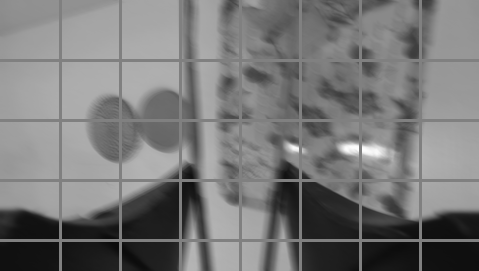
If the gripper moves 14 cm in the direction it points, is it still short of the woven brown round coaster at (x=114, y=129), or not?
yes
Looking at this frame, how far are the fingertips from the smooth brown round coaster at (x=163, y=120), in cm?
23.9 cm
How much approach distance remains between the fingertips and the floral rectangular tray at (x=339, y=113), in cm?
11.1 cm
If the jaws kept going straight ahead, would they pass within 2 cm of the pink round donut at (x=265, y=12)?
no
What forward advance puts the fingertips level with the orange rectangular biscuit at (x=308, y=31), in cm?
17.4 cm
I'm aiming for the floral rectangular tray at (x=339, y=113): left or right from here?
right
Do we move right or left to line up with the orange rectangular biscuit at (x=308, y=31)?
right
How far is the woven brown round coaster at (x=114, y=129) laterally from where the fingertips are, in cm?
left: 20.3 cm
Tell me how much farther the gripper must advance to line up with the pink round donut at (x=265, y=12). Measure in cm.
17.9 cm
